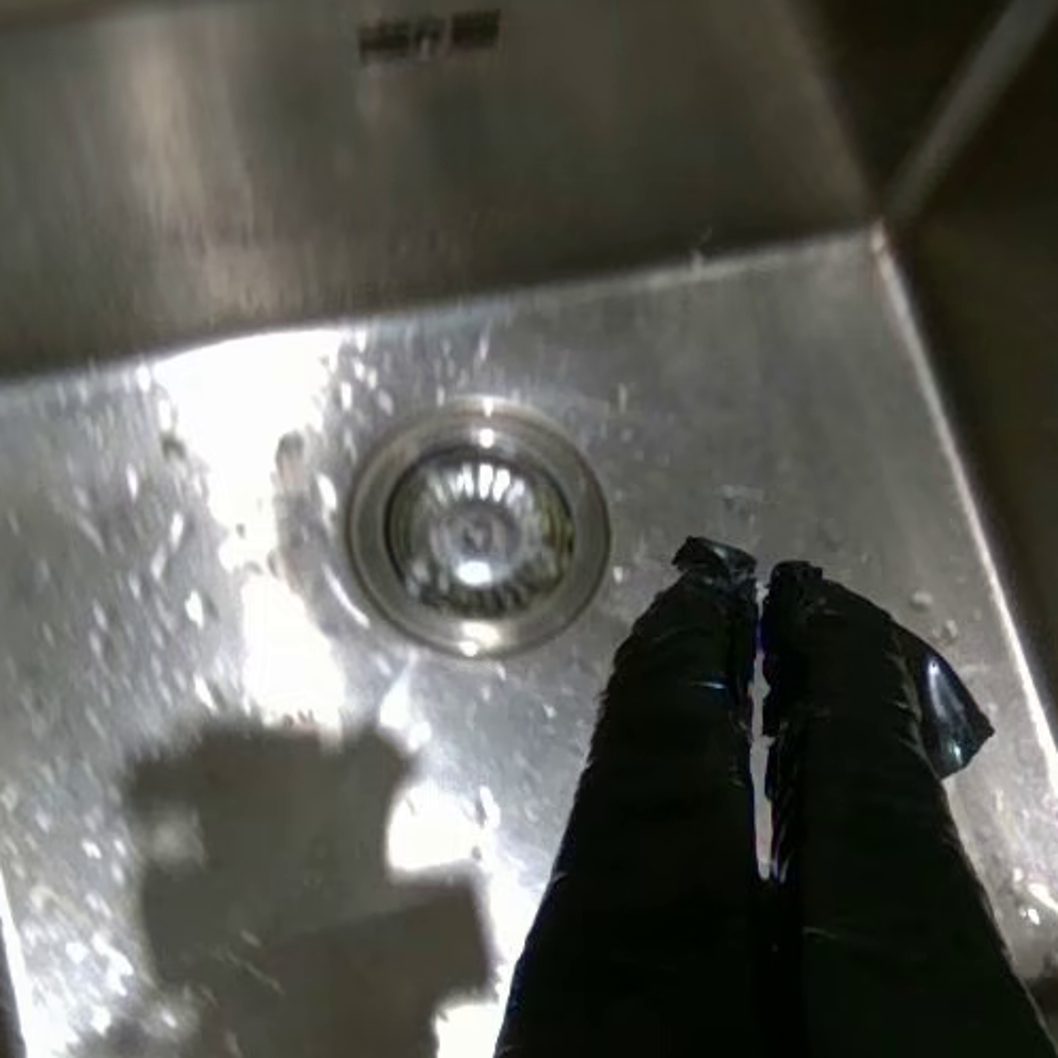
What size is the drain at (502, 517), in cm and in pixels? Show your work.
Actual size: about 11.4 cm
Edge pixels: (364, 587), (588, 475)
Size in pixels = sqrt((588 - 364)^2 + (587 - 475)^2) = 250 px
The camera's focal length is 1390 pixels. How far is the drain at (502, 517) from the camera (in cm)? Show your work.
Depth = focal length * actual size / size in pixels = 1390 * 11.4 / 250 = 63.4 cm
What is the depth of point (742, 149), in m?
0.573
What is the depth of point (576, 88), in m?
0.510
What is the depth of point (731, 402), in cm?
65.2
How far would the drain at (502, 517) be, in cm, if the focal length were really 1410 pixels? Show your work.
Depth = focal length * actual size / size in pixels = 1410 * 11.4 / 250 = 64.3 cm
